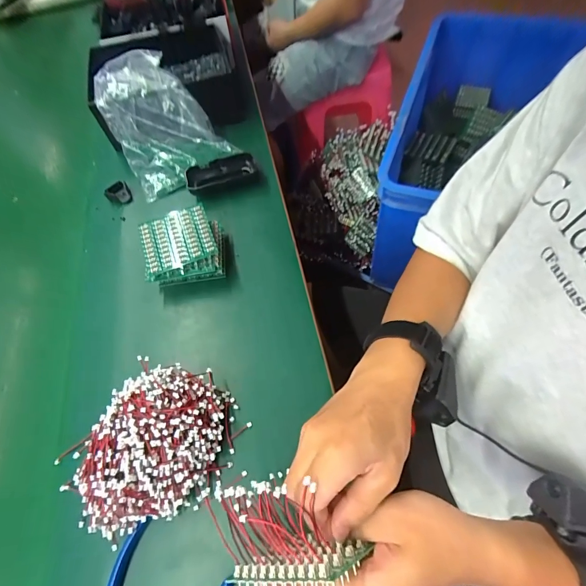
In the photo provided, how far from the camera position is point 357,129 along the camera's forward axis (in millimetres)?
918

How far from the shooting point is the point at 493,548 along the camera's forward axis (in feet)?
0.730

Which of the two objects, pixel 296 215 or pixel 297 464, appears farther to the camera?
pixel 296 215

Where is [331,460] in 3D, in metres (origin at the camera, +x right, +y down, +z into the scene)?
(0.025, 0.109, 0.219)

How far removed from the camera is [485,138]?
82.3cm

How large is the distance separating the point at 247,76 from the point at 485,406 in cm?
74.0

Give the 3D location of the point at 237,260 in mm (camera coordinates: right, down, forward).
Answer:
(-76, -45, 464)

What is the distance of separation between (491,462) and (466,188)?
322mm

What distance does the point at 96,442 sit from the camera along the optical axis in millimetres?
325

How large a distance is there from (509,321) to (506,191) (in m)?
0.110

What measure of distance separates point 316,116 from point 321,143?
108 mm

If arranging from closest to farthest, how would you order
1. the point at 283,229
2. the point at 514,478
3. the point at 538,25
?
the point at 514,478 < the point at 283,229 < the point at 538,25

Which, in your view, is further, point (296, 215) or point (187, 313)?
point (296, 215)

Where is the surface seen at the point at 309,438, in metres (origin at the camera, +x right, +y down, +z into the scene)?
(0.011, 0.103, 0.237)

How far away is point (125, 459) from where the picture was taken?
300mm

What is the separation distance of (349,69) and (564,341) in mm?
1133

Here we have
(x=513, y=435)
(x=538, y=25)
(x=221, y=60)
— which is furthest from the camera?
(x=538, y=25)

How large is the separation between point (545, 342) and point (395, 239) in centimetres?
48.9

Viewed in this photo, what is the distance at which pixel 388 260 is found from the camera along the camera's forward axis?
0.783m

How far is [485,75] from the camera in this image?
33.87 inches

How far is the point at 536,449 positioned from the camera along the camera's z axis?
307 mm

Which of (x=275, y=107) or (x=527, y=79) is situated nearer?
(x=527, y=79)

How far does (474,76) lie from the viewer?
861 millimetres
